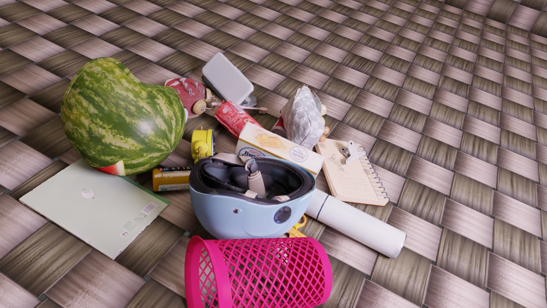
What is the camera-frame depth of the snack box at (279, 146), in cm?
95.9
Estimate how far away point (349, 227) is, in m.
0.866
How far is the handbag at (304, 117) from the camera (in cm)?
105.0
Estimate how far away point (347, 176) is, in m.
1.036
